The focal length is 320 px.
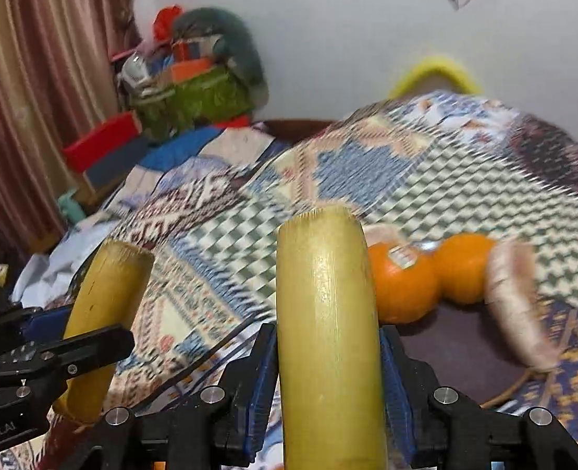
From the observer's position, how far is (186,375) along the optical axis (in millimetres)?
226

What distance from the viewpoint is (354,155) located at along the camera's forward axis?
438mm

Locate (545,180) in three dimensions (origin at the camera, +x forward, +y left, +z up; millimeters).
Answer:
(329, -341, 82)

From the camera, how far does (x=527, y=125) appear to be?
15.72 inches

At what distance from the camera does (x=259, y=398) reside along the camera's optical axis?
78 mm

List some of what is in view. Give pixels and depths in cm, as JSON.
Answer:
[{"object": "plate", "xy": [465, 344], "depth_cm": 19.4}, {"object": "oranges", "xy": [402, 287], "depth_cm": 20.1}]

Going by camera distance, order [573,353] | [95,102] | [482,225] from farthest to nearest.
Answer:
[95,102]
[482,225]
[573,353]

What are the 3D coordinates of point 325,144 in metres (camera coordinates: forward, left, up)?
(0.454, -0.051, 0.131)

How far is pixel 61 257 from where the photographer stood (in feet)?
2.297

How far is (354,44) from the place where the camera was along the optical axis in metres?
1.215

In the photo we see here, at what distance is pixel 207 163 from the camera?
918 mm

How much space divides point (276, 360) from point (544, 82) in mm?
1376

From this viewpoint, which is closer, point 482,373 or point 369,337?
point 369,337

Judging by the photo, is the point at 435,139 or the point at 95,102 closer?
the point at 435,139

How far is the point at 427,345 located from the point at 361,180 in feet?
0.812

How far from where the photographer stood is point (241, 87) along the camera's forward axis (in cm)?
158.7

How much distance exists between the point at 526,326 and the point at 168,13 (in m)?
2.113

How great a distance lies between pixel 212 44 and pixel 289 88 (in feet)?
1.509
